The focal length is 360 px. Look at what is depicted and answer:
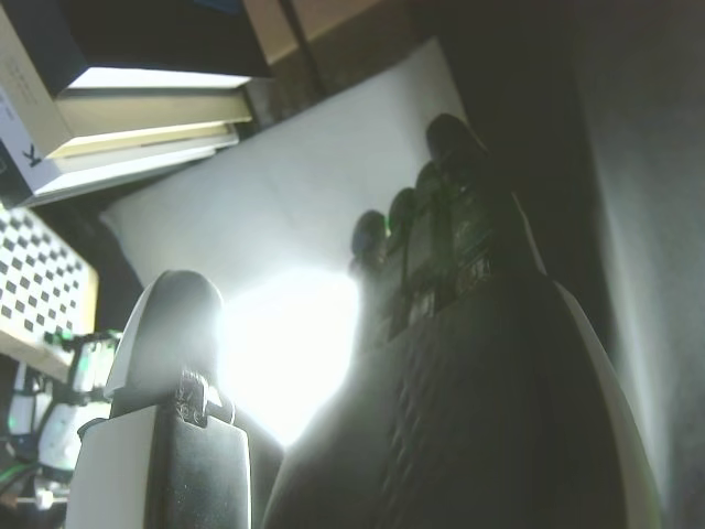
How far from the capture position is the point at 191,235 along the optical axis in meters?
0.490

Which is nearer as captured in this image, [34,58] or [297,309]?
[34,58]

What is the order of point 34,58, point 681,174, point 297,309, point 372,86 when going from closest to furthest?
1. point 34,58
2. point 681,174
3. point 372,86
4. point 297,309

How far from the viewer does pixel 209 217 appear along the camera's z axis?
46.8 cm

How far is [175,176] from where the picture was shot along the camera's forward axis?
0.460 meters

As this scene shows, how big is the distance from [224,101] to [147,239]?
1.118 ft

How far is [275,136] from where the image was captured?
398mm

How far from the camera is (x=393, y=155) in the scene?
1.196 feet

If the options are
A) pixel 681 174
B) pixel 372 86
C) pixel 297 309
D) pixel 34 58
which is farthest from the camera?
pixel 297 309

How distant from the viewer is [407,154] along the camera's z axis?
1.182 ft

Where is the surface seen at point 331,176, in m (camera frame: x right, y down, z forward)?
(-0.050, -0.114, 0.394)

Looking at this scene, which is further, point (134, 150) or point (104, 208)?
point (104, 208)

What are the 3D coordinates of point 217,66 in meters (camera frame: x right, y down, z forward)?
(-0.097, -0.131, 0.219)

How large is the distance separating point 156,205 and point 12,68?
1.146ft

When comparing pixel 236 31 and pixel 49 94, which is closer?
pixel 49 94

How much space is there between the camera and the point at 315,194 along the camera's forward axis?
1.340 feet

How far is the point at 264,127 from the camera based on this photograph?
399mm

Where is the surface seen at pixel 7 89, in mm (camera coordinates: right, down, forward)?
(-178, -92, 168)

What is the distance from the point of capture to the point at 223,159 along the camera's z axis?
0.430m

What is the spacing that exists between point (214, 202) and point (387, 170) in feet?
0.759

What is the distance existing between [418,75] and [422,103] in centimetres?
2.5

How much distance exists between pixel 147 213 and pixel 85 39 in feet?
1.297

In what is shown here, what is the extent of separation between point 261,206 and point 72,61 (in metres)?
0.284
